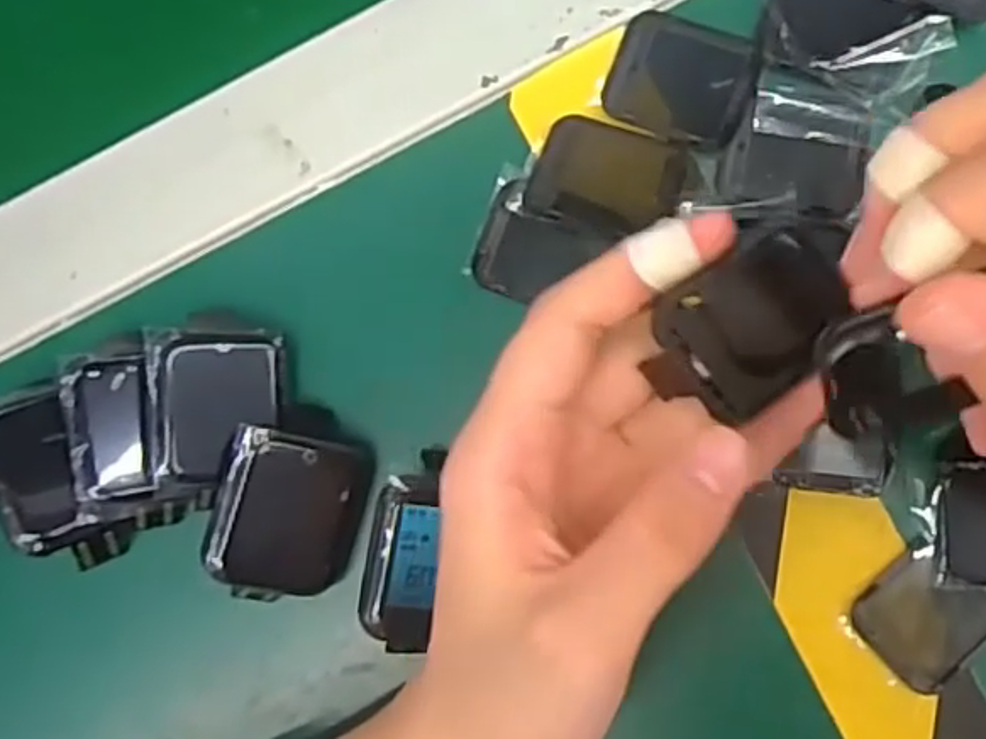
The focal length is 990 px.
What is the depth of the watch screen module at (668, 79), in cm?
27.8
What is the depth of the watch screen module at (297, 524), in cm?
26.5
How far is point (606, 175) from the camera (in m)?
0.272
